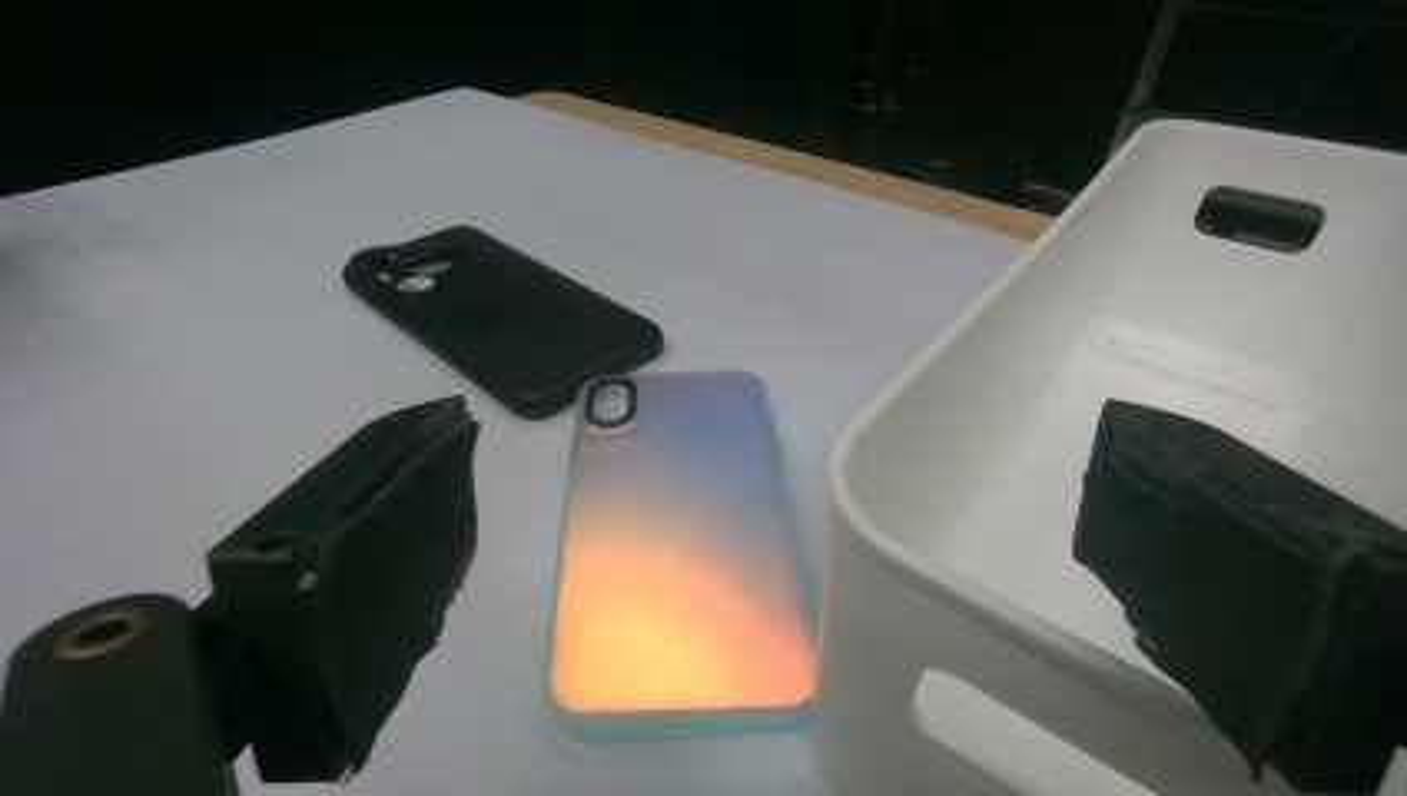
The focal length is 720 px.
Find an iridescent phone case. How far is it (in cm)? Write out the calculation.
Position in the image: (685, 542)
Endpoints: (563, 554), (795, 544)
Size in the image = √((795 − 563)² + (554 − 544)²) = 232 px
Real size ≈ 7.3 cm
Depth = focal length × real size / size in the image = 720 × 7.3 / 232 = 22.7 cm
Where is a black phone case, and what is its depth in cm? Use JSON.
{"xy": [499, 316], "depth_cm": 32.3}
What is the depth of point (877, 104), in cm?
180.8
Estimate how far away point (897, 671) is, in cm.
11.9
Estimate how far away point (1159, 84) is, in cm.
142.0
